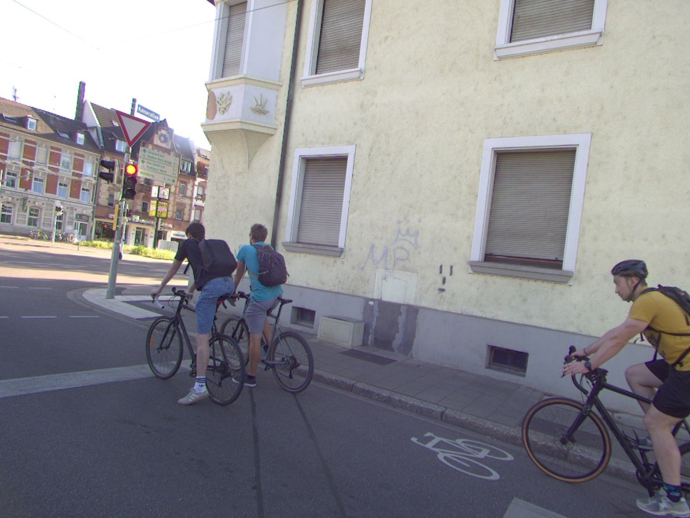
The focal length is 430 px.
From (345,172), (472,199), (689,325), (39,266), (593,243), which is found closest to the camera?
(689,325)

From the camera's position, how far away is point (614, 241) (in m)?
5.64

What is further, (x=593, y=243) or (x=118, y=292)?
(x=118, y=292)

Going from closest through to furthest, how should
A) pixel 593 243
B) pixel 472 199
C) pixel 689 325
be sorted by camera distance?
1. pixel 689 325
2. pixel 593 243
3. pixel 472 199

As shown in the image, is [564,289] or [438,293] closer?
[564,289]

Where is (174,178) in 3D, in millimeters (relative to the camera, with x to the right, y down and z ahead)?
(-4413, -1994, 11386)

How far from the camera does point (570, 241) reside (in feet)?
19.5

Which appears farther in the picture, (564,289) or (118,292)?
(118,292)

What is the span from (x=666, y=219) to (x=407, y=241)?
12.2ft

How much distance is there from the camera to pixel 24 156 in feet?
165

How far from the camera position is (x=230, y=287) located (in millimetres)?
4448

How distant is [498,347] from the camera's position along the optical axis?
6.34 meters

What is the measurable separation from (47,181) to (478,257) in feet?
195

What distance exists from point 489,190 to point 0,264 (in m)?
16.4

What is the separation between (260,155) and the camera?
9655mm

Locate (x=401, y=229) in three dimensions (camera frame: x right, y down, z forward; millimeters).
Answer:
(1014, -495, 7506)

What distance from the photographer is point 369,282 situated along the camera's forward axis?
780cm

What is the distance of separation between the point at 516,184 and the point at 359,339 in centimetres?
362

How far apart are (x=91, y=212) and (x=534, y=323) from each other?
202 feet

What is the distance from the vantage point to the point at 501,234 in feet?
21.9

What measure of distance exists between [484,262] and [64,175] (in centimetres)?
5977

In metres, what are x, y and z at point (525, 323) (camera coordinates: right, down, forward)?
(2.71, 0.92, 6.21)

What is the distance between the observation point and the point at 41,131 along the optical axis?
170ft
